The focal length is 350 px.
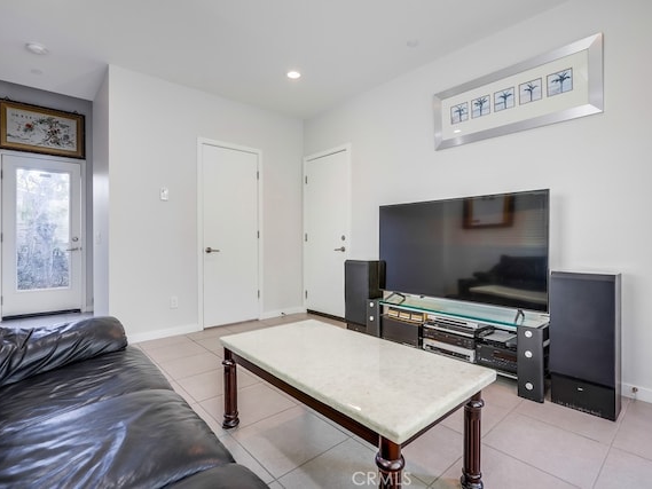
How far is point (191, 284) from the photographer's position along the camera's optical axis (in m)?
3.70

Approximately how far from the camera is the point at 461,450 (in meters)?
1.62

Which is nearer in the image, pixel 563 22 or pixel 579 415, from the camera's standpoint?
pixel 579 415

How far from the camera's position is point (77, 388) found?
142 centimetres

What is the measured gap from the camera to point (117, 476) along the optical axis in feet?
2.83

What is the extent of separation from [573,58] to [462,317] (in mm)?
1893

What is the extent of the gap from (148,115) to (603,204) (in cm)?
382

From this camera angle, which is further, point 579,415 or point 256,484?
point 579,415

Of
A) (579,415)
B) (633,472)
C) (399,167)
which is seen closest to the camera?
(633,472)

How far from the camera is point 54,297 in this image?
440 cm

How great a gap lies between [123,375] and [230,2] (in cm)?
231

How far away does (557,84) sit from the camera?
2337mm

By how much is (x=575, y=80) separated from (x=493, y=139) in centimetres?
61

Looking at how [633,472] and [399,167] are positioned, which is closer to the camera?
[633,472]

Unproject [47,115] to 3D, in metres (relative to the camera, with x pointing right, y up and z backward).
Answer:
(-3.31, 1.54, -4.22)

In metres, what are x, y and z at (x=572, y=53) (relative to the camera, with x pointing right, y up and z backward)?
(1.62, 1.26, -2.26)

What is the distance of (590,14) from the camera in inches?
86.4

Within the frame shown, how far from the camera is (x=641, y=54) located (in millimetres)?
2035

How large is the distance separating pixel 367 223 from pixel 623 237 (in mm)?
2152

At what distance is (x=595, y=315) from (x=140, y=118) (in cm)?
391

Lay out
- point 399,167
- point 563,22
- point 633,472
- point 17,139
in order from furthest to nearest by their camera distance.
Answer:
point 17,139
point 399,167
point 563,22
point 633,472

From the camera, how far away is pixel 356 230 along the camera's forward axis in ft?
12.6

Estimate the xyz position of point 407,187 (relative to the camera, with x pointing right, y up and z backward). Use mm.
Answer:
(786, 552, -3341)
